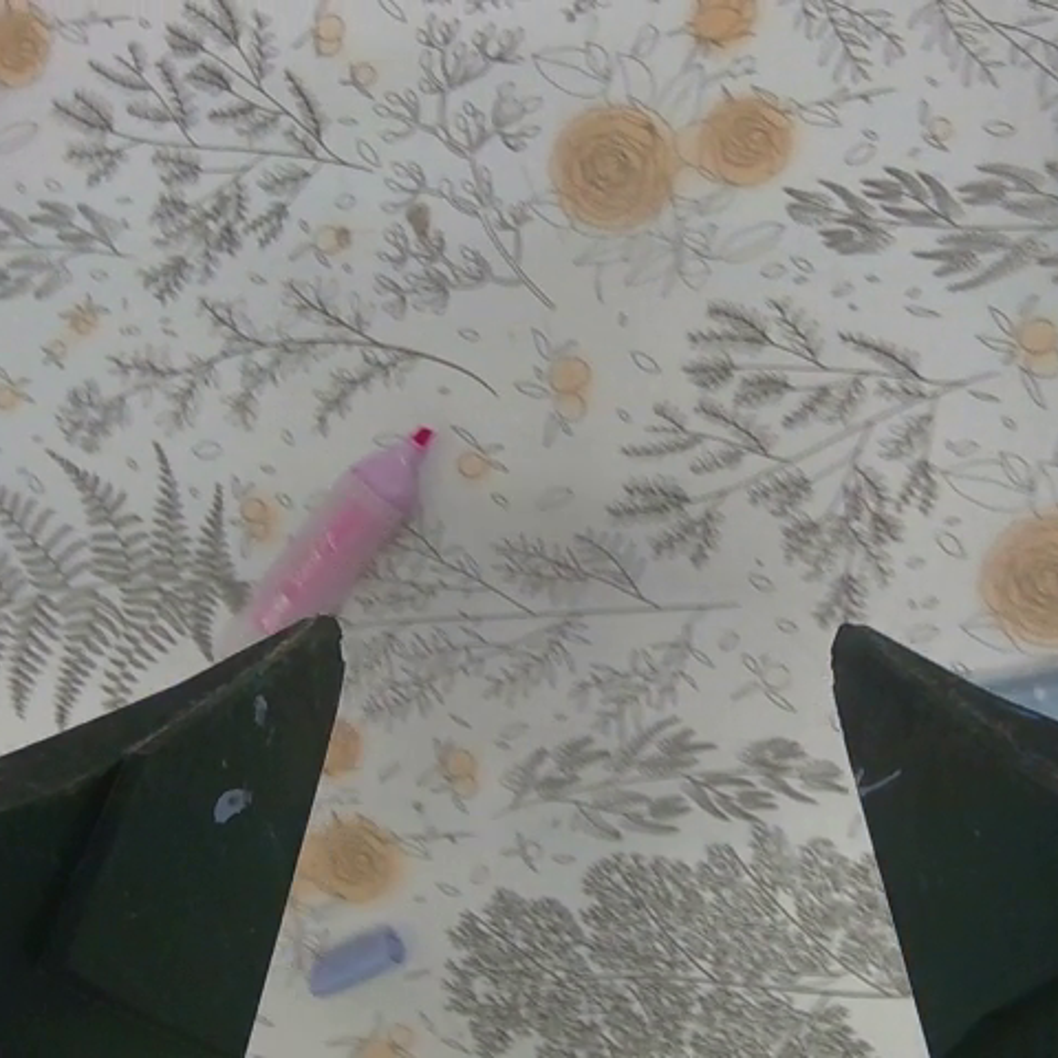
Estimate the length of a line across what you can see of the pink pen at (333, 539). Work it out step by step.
Physical size ≈ 2.5 cm
Opposite edges: (308, 519), (367, 566)
Apparent size = sqrt((367 - 308)^2 + (566 - 519)^2) = 75 px
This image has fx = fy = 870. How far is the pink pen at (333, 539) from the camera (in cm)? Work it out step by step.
Distance = focal length * physical size / apparent size = 870 * 2.5 / 75 = 29.0 cm
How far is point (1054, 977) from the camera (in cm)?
7.8
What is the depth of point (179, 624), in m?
0.30
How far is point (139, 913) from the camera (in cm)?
8.4
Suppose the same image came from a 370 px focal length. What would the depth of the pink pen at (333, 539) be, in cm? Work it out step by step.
Distance = focal length * physical size / apparent size = 370 * 2.5 / 75 = 12.3 cm
